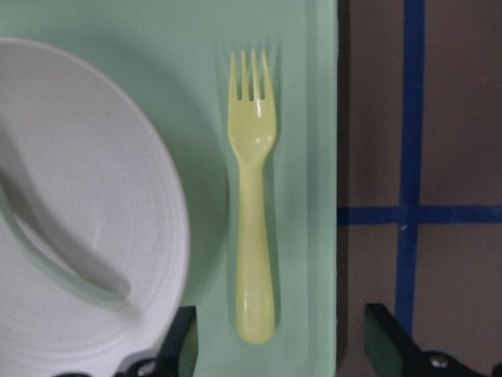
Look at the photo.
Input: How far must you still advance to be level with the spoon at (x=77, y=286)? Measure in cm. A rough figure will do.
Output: 6 centimeters
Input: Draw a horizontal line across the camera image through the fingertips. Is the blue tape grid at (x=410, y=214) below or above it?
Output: Above
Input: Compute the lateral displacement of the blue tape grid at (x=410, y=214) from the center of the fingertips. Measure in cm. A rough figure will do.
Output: Right 8 centimeters
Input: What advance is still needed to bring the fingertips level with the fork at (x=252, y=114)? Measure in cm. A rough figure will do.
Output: 5 centimeters
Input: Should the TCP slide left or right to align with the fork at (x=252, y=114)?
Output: Left
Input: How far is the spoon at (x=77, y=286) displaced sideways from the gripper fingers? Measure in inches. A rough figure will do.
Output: Left 5 inches
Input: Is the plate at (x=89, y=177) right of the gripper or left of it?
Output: Left
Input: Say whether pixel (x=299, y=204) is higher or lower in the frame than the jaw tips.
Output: Higher
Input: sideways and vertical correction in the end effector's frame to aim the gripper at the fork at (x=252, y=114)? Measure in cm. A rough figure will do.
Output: Left 1 centimeter, up 9 centimeters
